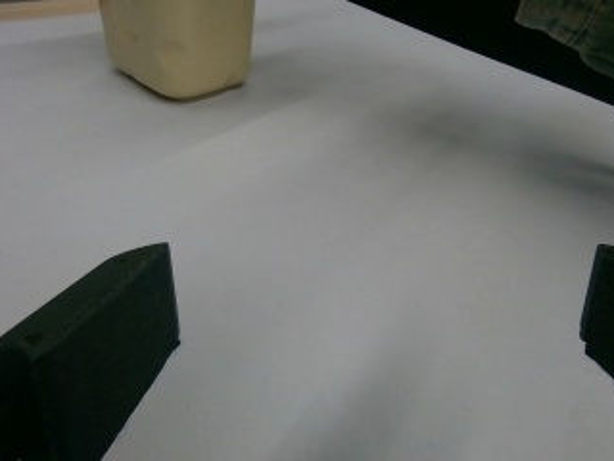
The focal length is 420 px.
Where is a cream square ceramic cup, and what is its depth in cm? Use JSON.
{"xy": [179, 41], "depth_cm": 26.0}
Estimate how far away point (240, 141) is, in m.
0.275
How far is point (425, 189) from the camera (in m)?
0.281
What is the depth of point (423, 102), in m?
0.391
